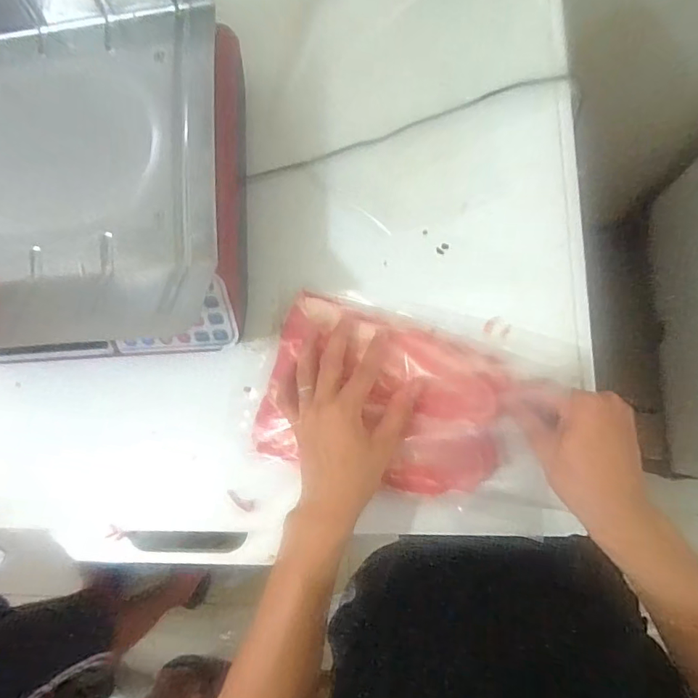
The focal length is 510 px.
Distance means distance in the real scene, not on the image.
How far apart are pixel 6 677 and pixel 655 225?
1821mm

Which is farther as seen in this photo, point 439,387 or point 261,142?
point 261,142

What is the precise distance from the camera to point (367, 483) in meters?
0.43

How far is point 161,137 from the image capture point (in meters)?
0.46

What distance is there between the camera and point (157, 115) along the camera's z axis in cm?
46.0

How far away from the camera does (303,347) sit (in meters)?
0.49

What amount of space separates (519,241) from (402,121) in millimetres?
186

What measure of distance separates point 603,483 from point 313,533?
0.775ft

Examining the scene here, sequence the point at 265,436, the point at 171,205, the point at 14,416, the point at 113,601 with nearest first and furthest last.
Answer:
the point at 171,205 < the point at 265,436 < the point at 14,416 < the point at 113,601

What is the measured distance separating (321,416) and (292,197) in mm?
244

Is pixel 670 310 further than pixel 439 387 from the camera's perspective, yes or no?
Yes

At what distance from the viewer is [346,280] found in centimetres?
53.0

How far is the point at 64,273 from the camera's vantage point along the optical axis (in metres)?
0.46

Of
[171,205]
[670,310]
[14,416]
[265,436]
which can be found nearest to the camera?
[171,205]

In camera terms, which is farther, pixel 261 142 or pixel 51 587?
pixel 51 587

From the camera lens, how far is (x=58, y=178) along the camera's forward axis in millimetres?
466

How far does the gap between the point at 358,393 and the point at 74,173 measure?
329 mm

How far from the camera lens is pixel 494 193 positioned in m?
0.52

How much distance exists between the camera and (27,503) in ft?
1.87

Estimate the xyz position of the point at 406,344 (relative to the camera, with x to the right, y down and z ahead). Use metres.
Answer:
(0.055, -0.005, 0.483)

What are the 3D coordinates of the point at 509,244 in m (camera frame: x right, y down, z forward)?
(0.161, -0.105, 0.507)

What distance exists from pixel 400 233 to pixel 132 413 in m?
0.35

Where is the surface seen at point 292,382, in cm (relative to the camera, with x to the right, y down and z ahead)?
(-5.5, 3.2, 48.4)
